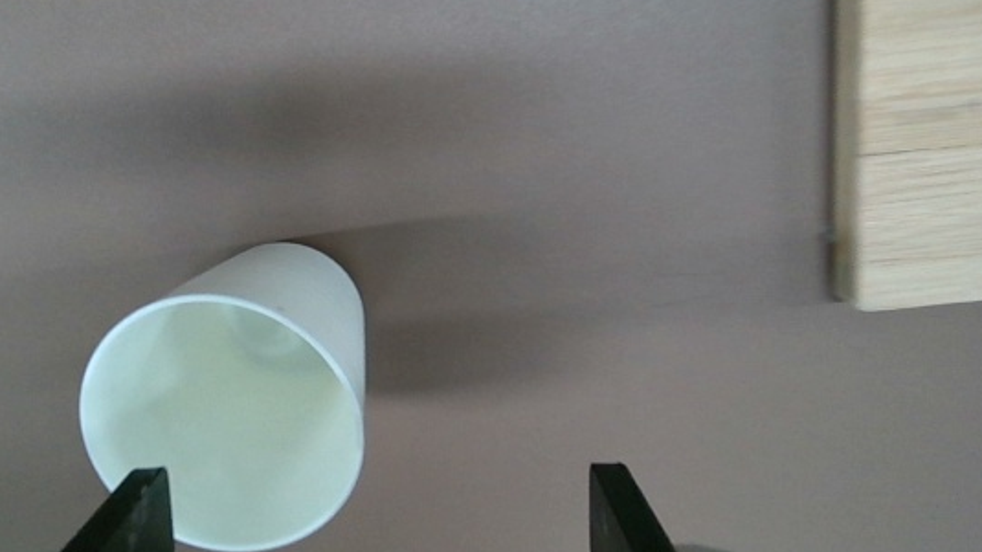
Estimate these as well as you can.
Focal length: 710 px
Operator: Which half, top or bottom, does the wooden cutting board seen at (922, 72) occupy after the frame is given a three-quarter turn clockwise? Format: JSON
Robot: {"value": "top"}
Operator: Seen from the wrist camera, if the arm fetches the white cup and brings it back to the gripper's starting point, is the trip out a move to the left? Format: JSON
Robot: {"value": "yes"}
Operator: Would the white cup be in the half of this photo touching the neighbouring image if the neighbour went on the right? Format: JSON
Robot: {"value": "no"}
